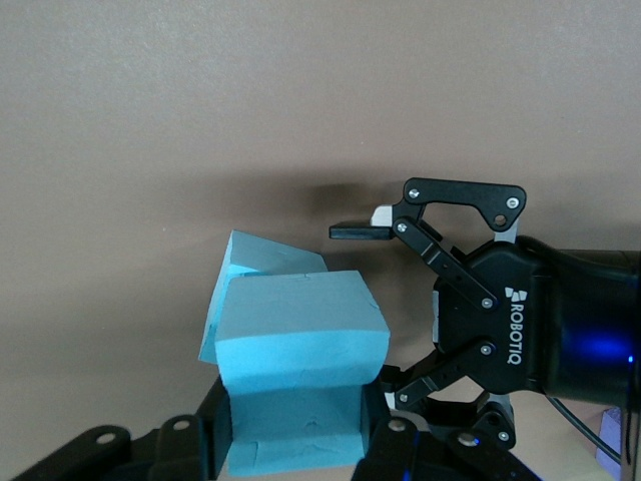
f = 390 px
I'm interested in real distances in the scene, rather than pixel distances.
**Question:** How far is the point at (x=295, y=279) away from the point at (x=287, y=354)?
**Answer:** ~1.9 in

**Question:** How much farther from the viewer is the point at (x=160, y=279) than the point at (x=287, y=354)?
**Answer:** ~4.8 in

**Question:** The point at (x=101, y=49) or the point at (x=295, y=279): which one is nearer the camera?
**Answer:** the point at (x=295, y=279)

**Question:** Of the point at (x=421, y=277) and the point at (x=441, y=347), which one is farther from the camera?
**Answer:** the point at (x=421, y=277)

